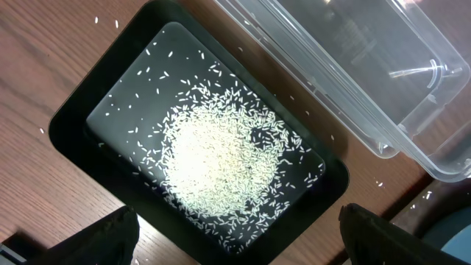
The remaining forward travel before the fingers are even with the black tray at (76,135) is 6.4 in.
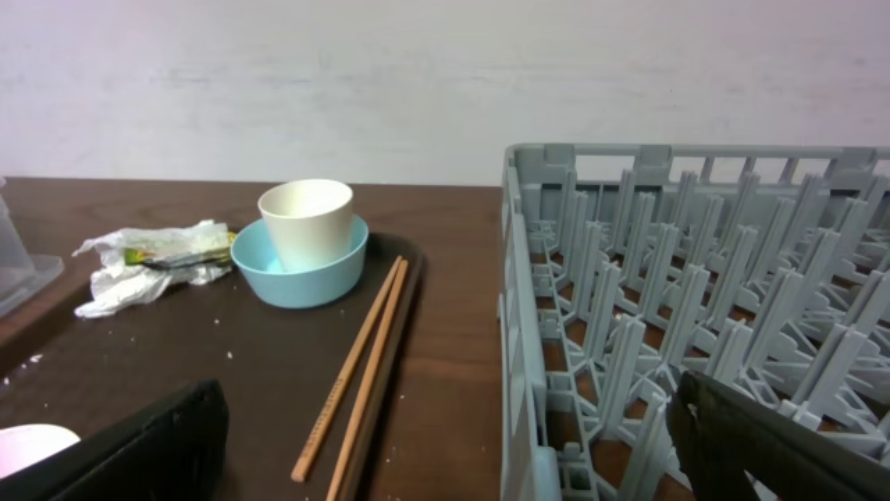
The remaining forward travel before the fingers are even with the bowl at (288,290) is 9.7 in.
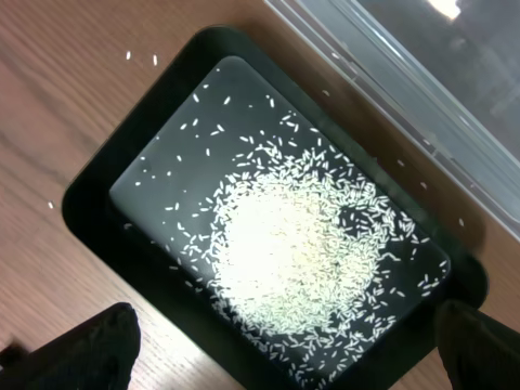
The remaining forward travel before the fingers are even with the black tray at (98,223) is 6.5 in.
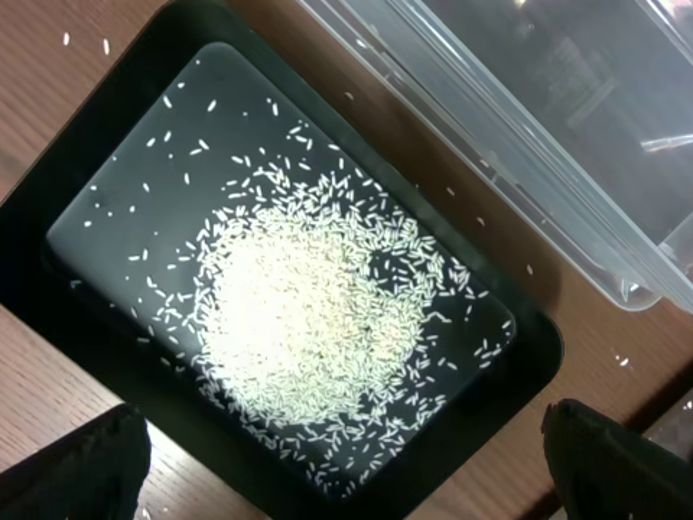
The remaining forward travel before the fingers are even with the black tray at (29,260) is 6.5 in.
